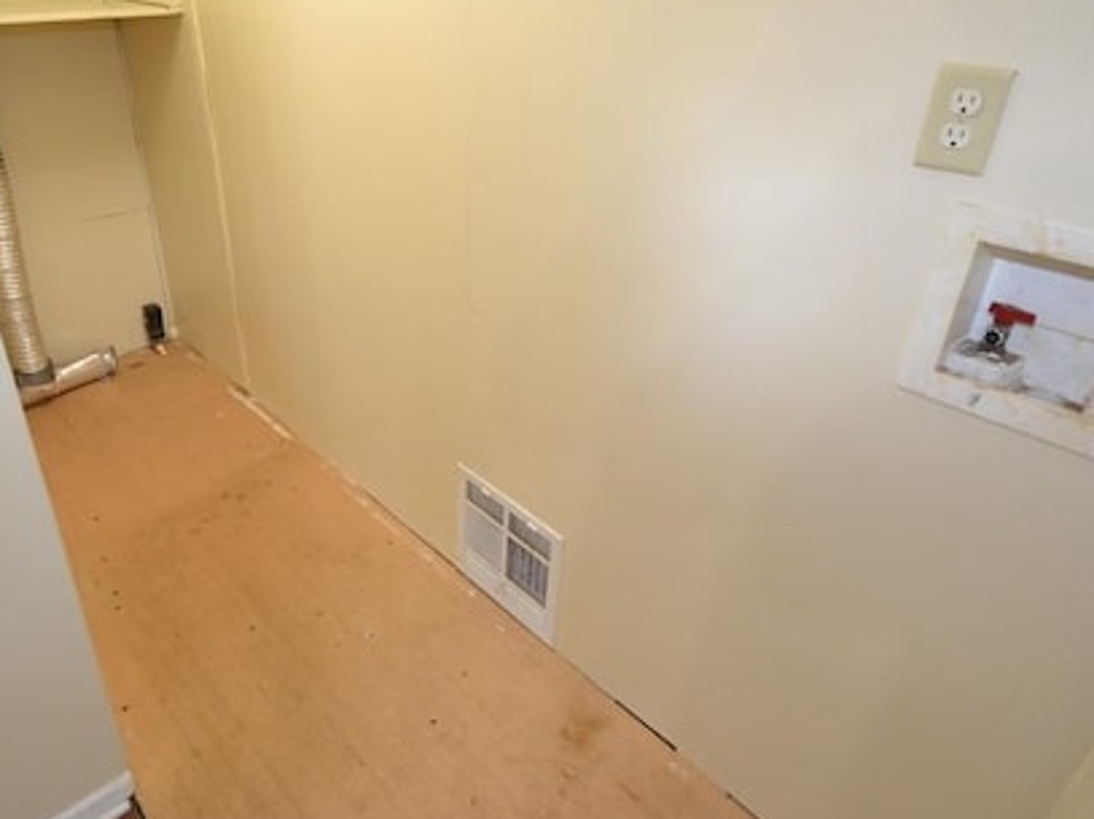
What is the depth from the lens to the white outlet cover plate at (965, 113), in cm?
88.1
